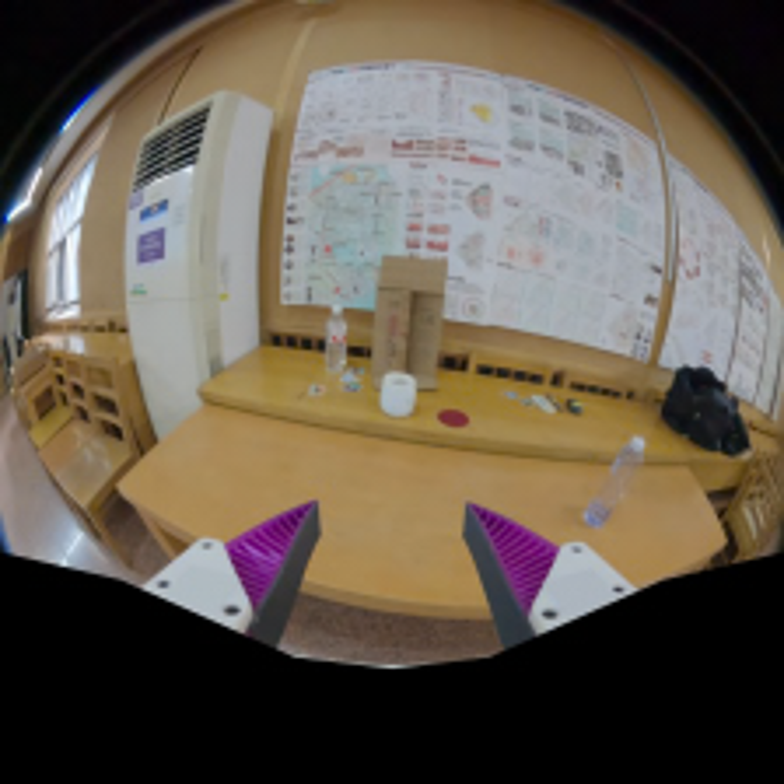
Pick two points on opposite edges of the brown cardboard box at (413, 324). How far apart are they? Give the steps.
Physical size ~ 22.2 cm
Edge pixels: (374, 321), (440, 327)
Size in pixels = sqrt((440 - 374)**2 + (327 - 321)**2) = 66 px
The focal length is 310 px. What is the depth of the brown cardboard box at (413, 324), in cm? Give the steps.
Depth = focal length * physical size / size in pixels = 310 * 22.2 / 66 = 104.3 cm
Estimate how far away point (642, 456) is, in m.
0.457
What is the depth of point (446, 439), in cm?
78.9
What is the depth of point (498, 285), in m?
1.047
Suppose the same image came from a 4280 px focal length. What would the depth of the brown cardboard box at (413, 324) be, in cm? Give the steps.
Depth = focal length * physical size / size in pixels = 4280 * 22.2 / 66 = 1439.6 cm
